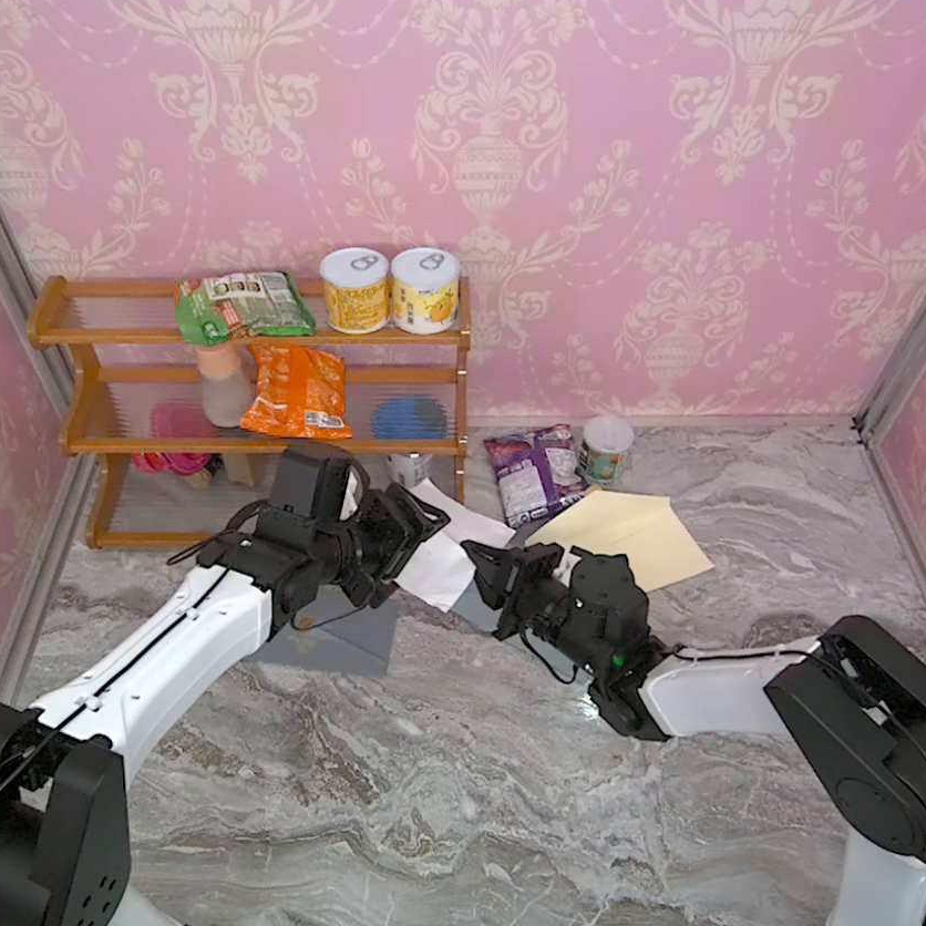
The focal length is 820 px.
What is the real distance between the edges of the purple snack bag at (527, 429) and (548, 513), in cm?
13.3
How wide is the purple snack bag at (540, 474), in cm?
12.6
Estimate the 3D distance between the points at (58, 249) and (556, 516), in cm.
72.1
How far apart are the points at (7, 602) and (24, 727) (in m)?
0.70
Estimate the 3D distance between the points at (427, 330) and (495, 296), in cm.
21.3
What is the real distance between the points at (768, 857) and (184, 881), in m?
0.59
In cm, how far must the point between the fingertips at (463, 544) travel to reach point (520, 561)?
10.5
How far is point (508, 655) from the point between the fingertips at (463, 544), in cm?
17.6
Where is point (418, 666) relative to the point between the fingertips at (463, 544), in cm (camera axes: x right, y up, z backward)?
-5.1, -14.9, -8.5
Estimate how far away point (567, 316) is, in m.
1.11
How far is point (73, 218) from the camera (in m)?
1.00
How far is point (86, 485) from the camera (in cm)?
118.5
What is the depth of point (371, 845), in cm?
85.3
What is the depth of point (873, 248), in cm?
103.3
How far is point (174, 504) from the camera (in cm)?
113.8
